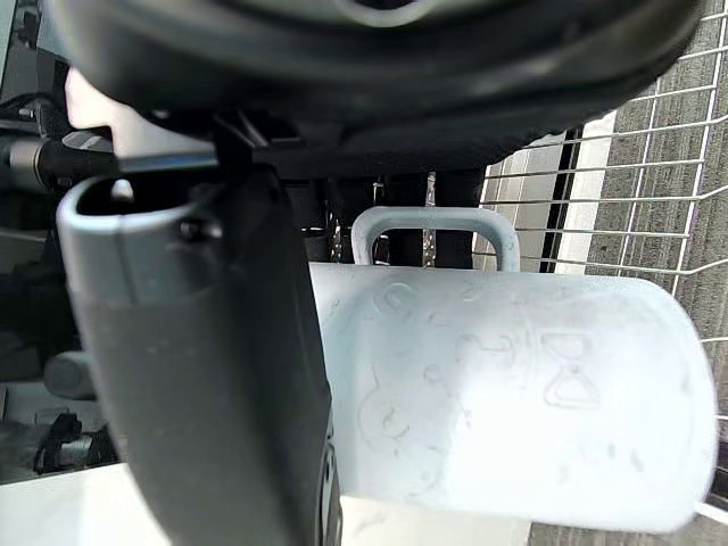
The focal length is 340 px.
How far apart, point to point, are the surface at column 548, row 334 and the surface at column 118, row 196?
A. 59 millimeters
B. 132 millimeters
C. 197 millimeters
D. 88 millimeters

D.

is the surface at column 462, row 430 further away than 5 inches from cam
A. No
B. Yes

A.

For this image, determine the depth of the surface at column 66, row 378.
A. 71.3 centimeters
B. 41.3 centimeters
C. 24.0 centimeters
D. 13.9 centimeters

D.

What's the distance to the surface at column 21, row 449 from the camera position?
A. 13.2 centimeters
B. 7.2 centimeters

A.

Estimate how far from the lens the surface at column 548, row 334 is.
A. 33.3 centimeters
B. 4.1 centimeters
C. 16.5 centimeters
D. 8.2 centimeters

D.

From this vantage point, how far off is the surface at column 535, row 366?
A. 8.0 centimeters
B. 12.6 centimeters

A.

